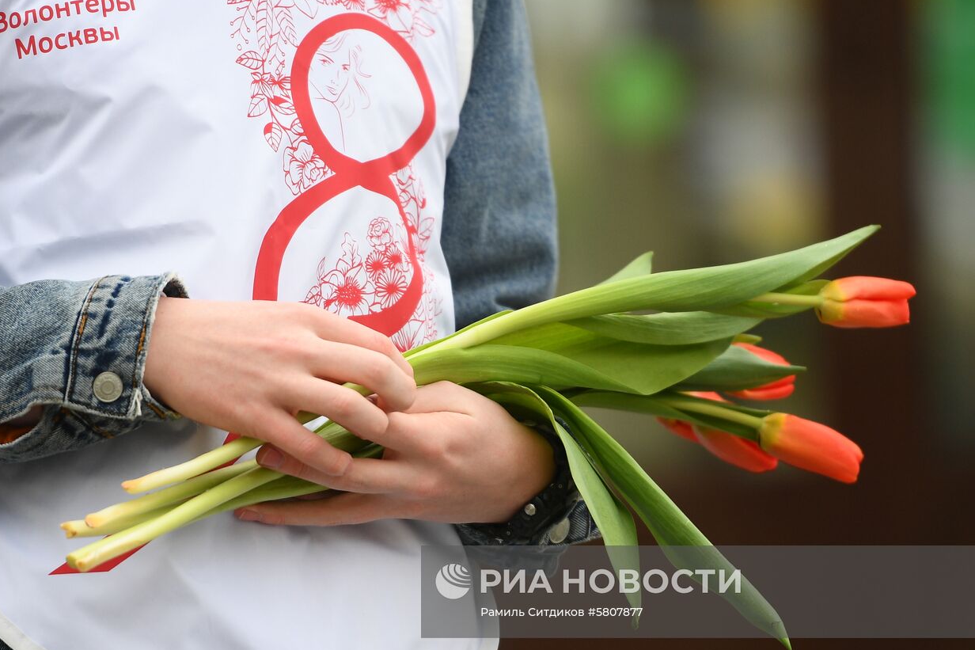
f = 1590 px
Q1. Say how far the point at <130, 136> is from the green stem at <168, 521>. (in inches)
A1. 8in

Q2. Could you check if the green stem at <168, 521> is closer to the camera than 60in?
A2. yes

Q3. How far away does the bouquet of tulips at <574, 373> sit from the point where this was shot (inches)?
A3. 35in

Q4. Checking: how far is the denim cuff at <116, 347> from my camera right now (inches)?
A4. 30in

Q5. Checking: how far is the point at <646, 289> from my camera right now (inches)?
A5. 34in

